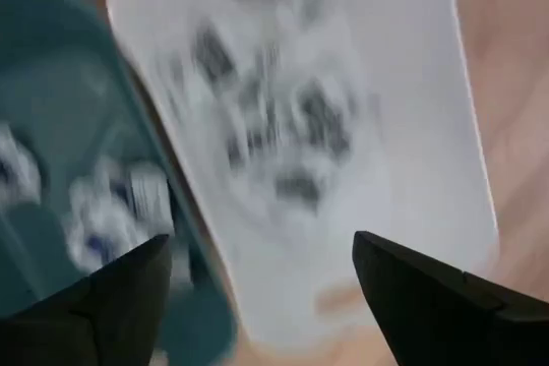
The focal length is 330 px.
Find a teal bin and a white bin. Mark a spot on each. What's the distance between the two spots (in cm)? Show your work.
Teal bin: at (54, 92), depth ≈ 20.0 cm
White bin: at (410, 153), depth ≈ 23.1 cm
Offset across the image ≈ 23.7 cm
Depth offset = 23.1 − 20.0 = 3.1 cm
Straight-line distance = √(offset across the image² + depth offset²) = √(23.7² + 3.1²) = 23.9 cm
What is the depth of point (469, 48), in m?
0.220
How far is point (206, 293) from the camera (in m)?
0.238
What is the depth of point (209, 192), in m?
0.216
